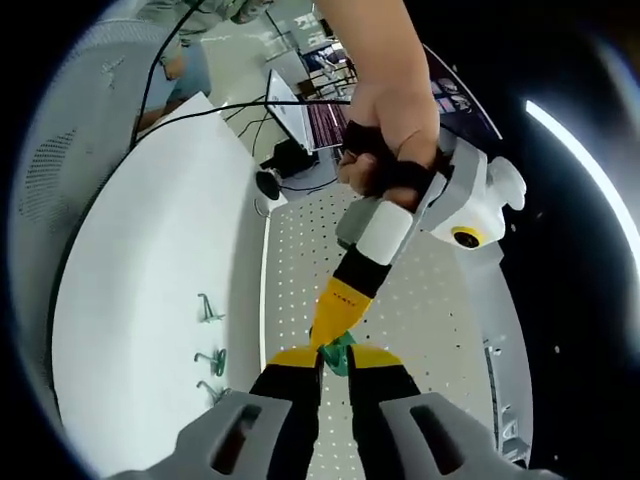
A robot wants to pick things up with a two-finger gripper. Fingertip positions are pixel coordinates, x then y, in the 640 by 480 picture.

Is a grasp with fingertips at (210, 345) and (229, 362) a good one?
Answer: Yes

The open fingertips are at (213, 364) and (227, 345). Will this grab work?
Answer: No

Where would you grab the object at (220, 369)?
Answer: [[207, 368], [229, 358]]

